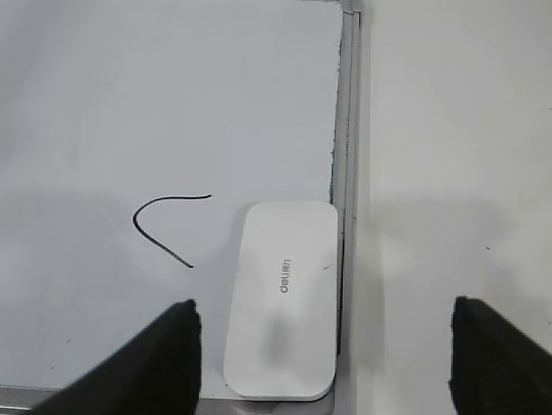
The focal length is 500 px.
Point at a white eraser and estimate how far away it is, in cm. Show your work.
Location: (283, 296)
Endpoints: (232, 299), (337, 301)
Size in pixels = sqrt((337 - 232)^2 + (301 - 299)^2) = 105 px
True size ≈ 5.8 cm
Distance = focal length * true size / size in pixels = 500 * 5.8 / 105 = 27.6 cm
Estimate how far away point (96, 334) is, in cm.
29.8
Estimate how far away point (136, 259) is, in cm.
32.7
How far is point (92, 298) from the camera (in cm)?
31.1
